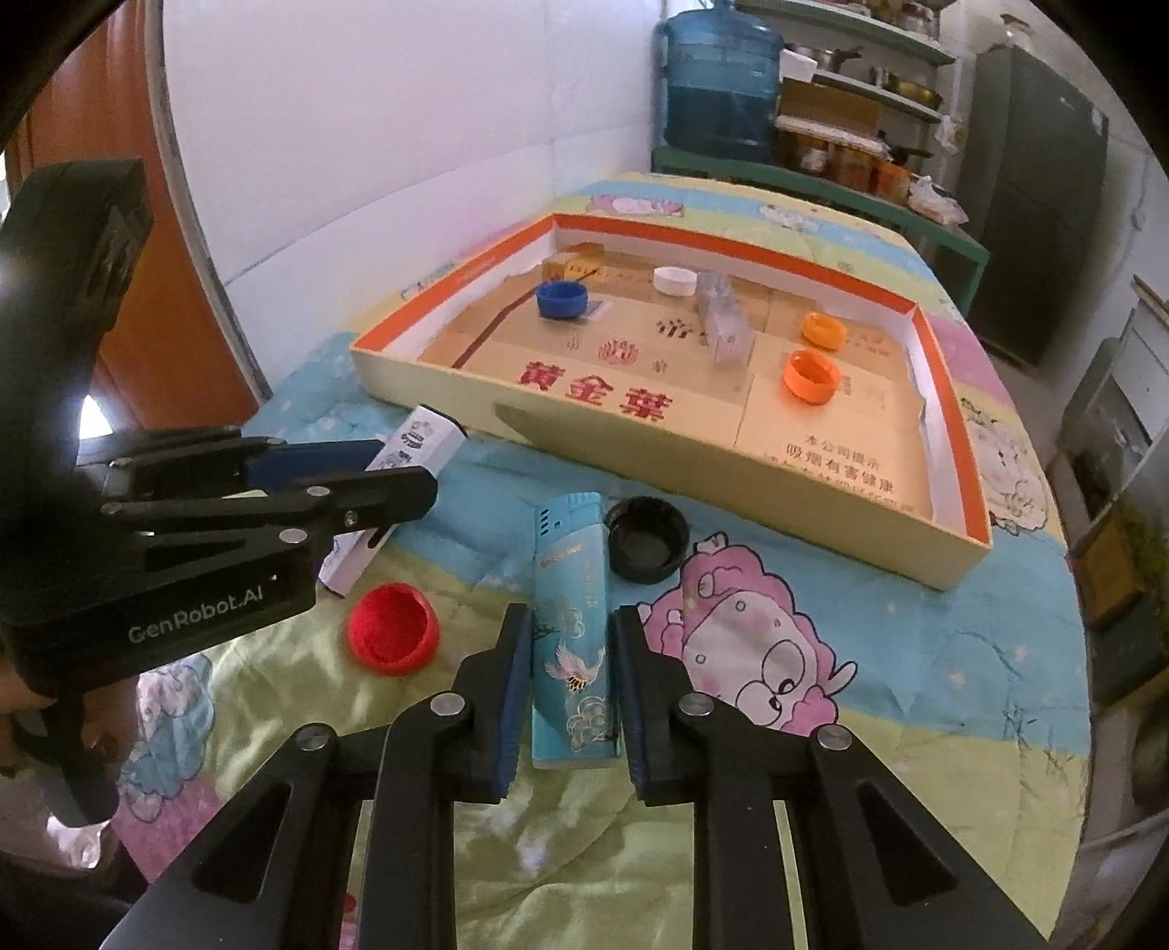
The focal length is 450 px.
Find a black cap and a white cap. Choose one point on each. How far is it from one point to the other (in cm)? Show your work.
Black cap: pixel (647, 536), depth ≈ 15.5 cm
White cap: pixel (673, 281), depth ≈ 26.6 cm
Gap across the image ≈ 16.0 cm
Depth gap = 26.6 − 15.5 = 11.1 cm
Distance = √(gap across the image² + depth gap²) = √(16.0² + 11.1²) = 19.5 cm
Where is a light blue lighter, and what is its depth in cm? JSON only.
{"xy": [574, 628], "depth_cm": 11.6}
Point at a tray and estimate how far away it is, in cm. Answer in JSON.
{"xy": [804, 511], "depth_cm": 14.7}
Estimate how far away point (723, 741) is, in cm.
6.7
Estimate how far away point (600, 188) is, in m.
0.517
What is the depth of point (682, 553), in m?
0.148
